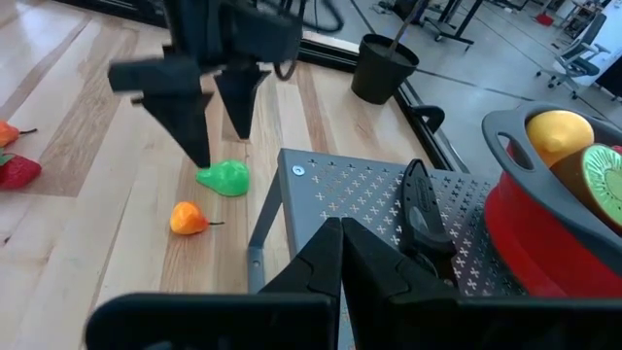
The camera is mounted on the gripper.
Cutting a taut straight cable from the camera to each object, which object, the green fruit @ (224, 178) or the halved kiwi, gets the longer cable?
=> the green fruit
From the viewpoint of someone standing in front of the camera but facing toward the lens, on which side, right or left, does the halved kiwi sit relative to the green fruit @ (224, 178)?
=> left
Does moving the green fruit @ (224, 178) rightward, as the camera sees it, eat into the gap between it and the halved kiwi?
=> yes
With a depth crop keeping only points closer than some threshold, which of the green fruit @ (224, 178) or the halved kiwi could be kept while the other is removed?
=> the halved kiwi
